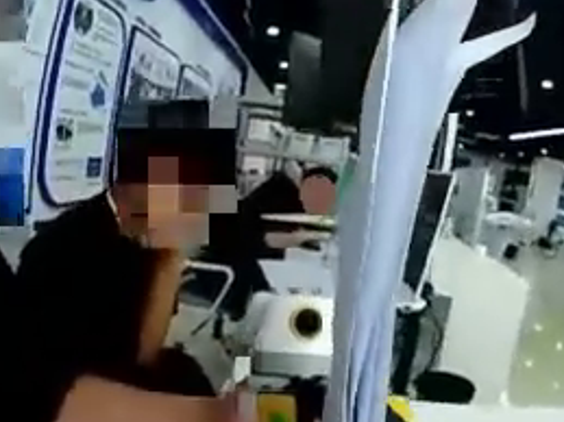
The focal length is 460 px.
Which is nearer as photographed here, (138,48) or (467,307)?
(467,307)

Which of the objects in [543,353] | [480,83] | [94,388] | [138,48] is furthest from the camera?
[543,353]

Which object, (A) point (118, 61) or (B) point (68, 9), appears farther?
(A) point (118, 61)

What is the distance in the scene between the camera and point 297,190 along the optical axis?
2.213m

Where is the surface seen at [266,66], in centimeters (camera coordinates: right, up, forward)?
(-22.0, 172.7, 530.2)

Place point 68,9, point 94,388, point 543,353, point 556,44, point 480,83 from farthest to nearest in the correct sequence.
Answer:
1. point 556,44
2. point 543,353
3. point 68,9
4. point 480,83
5. point 94,388

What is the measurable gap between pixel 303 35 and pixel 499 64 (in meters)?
1.097

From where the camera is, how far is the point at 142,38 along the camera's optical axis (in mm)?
2800

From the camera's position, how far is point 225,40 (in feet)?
15.475

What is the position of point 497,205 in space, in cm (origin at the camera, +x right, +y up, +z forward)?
(247.5, 9.9, 489.5)

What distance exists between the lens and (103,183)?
2.627m

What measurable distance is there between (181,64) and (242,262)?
2230mm

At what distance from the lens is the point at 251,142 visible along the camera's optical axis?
5423 millimetres

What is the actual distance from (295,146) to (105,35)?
3.157 metres

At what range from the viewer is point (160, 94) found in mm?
3307

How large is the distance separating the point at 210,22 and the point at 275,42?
4.175 ft

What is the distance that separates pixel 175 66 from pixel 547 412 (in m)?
3.493

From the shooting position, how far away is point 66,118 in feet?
6.916

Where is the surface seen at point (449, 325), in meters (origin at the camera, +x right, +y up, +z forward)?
(0.799, -0.547, 2.049)

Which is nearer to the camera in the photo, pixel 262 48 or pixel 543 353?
pixel 543 353

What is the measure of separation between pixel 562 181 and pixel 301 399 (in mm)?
5570

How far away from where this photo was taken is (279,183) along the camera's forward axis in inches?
86.51

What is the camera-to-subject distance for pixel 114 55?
8.135 feet
